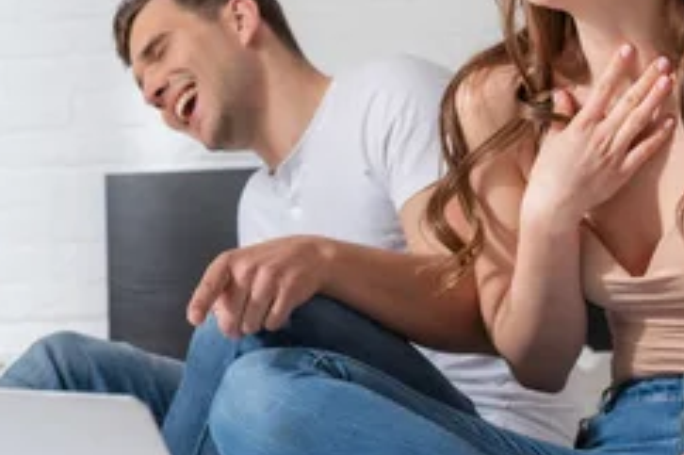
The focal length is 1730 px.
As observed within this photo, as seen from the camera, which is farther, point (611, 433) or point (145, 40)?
point (145, 40)

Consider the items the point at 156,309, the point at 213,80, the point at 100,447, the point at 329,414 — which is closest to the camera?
the point at 100,447

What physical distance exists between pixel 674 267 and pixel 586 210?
0.09 meters

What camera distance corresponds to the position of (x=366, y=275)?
1617mm

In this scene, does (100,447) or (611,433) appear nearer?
(100,447)

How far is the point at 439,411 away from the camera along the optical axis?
148 cm

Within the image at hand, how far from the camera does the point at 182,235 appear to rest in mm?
3107

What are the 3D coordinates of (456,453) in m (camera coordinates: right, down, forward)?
(0.09, 0.18, 1.37)

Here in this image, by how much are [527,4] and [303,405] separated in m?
0.52

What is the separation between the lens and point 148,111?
10.5ft

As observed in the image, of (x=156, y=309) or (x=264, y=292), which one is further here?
(x=156, y=309)

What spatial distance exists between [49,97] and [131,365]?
1.35m

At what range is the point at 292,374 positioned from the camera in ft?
4.72

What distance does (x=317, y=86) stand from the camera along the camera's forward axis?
7.79 feet

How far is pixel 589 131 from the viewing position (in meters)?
1.51

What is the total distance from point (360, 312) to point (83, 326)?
1688mm

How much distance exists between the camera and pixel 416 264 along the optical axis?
1.70m

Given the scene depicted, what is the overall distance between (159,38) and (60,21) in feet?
2.86

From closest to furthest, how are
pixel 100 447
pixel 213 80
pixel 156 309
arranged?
pixel 100 447 → pixel 213 80 → pixel 156 309

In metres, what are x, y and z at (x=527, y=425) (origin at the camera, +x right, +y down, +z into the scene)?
(0.20, 0.22, 1.94)

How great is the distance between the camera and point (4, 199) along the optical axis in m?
3.24

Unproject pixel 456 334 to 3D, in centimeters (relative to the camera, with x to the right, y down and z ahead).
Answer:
(11, 10, 169)

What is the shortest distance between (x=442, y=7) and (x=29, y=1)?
785mm
